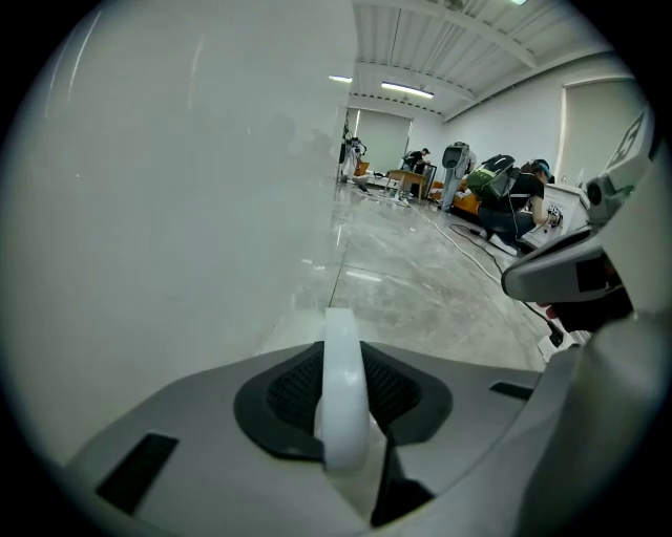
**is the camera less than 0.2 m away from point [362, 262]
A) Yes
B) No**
B

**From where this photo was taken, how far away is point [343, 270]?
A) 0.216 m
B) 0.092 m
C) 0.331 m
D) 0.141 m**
C

